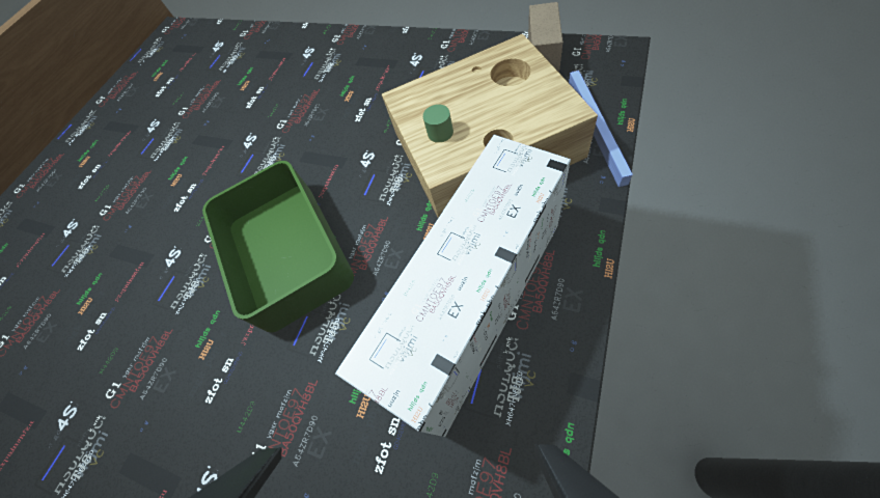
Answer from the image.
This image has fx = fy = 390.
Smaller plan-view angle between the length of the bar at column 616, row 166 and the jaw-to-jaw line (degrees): 81
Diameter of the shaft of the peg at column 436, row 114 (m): 0.03
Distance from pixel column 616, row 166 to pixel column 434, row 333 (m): 0.27
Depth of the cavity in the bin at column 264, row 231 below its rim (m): 0.04
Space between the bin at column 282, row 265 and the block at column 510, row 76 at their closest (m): 0.11
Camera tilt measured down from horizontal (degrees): 61
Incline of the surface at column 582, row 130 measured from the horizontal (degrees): 90
